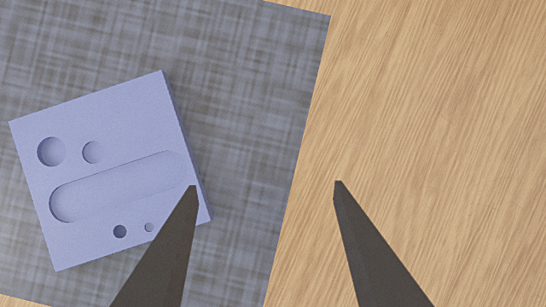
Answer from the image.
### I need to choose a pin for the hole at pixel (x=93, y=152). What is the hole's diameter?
Approx. 2 cm.

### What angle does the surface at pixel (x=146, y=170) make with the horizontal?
Approx. 0°.

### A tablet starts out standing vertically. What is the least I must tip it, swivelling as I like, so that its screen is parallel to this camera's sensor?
Approx. 88°.

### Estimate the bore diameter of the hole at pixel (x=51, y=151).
Approx. 3 cm.

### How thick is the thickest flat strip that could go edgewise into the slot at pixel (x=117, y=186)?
Approx. 3 cm.

